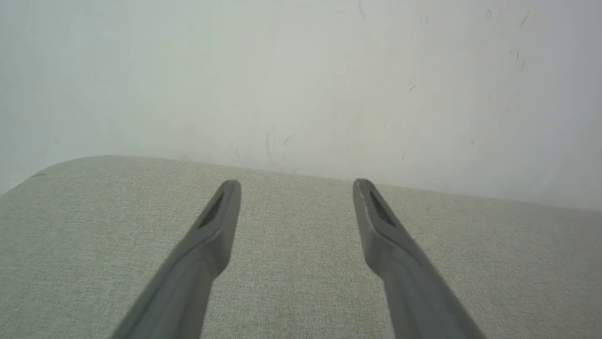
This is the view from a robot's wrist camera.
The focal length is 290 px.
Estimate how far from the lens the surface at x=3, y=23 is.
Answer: 41.9 cm
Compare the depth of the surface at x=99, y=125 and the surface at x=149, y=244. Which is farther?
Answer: The surface at x=99, y=125
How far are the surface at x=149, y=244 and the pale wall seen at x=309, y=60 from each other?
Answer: 34.7 cm
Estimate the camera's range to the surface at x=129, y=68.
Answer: 46.3 cm
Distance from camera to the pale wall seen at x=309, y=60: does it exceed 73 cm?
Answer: No
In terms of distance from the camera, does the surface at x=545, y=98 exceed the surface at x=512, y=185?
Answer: No
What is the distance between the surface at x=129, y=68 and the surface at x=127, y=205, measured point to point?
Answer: 27.9 cm
